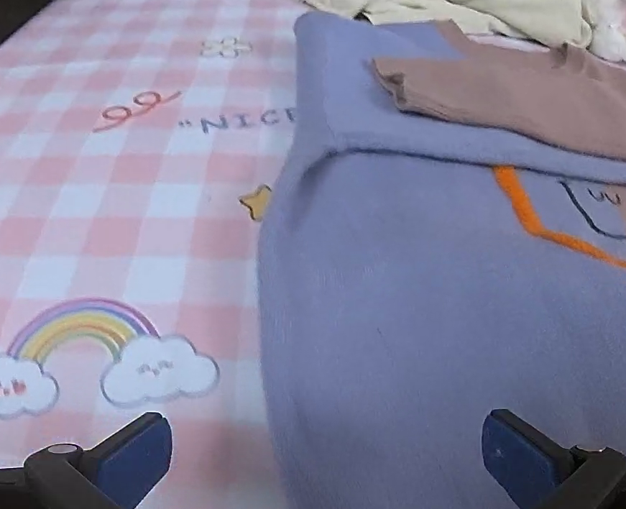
### Farther one, point (231, 1) or the checked table at (54, 194)? Return JSON.
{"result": "point (231, 1)"}

